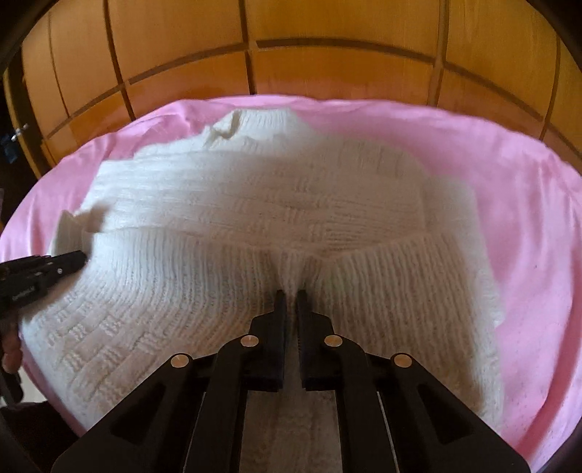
Prompt: Which sits in front relative to the camera, the sweater at (255, 203) or the surface at (429, 145)?
Response: the sweater at (255, 203)

Prompt: Measure the straight-line distance from the surface at (447, 331) to the sweater at (255, 203). Roughly is fine. Say it as you would aloud.
Response: one hundred sixty millimetres

Prompt: Please tell me the depth of the surface at (432, 269) as seen from the camera. Roughly is fine. Say it as you would aloud.
Response: one hundred twenty-four millimetres

